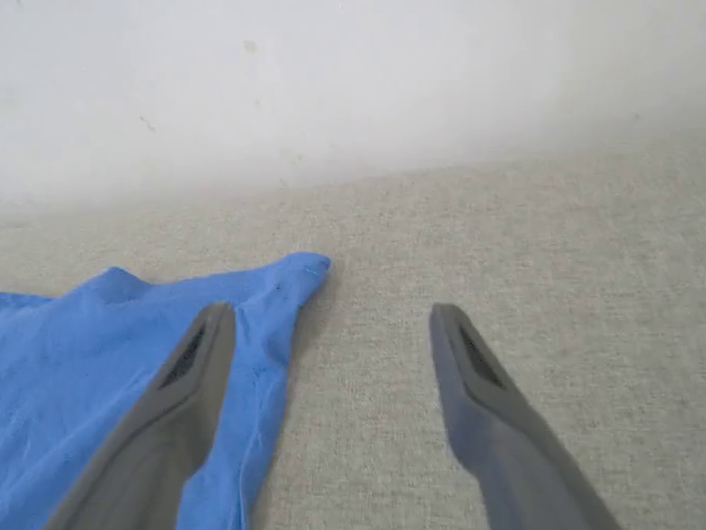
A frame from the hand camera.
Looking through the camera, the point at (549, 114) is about 40.7 centimetres away.
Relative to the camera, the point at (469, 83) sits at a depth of 38.9 centimetres.
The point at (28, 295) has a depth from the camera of 35.2 centimetres.
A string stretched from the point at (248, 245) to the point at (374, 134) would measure 16.6 centimetres.
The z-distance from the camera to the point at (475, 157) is 44.6 centimetres.
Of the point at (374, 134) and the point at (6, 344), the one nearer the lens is the point at (6, 344).
